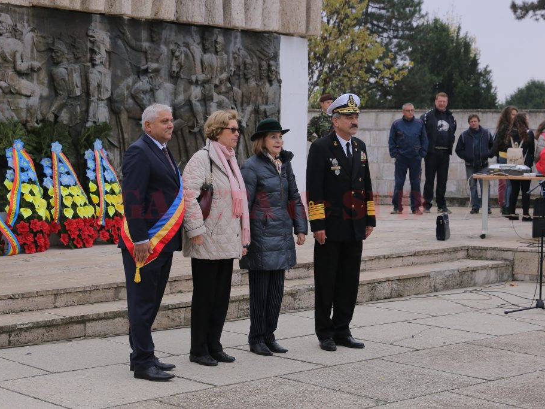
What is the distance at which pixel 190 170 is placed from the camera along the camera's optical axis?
6275 mm

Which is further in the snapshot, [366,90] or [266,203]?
[366,90]

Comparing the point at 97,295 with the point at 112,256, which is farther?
the point at 112,256

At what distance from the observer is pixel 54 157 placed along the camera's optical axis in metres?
10.8

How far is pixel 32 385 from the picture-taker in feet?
18.1

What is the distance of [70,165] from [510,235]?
21.8ft

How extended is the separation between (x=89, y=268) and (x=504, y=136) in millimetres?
9145

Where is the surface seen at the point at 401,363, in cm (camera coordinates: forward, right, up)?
(650, 99, -122)

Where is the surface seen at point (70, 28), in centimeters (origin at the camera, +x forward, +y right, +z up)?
(1102, -263, 228)

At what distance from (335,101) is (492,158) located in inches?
485

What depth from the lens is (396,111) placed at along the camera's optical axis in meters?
19.7

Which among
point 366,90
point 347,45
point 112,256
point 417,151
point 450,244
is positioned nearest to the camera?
point 112,256

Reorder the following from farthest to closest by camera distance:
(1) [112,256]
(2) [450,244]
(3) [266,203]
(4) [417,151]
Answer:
1. (4) [417,151]
2. (2) [450,244]
3. (1) [112,256]
4. (3) [266,203]

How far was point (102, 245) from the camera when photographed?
36.9ft

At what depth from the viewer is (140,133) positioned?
11752 mm

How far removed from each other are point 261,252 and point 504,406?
2219 mm

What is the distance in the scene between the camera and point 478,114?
19.3 metres

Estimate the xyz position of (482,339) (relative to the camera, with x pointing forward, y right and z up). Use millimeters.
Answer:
(7533, 1861, -1193)

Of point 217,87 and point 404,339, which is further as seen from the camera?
point 217,87

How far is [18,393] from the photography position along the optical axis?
533 centimetres

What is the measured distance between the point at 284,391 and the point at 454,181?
47.8 ft

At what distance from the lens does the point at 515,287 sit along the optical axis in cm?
1086

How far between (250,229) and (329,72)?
31850 millimetres
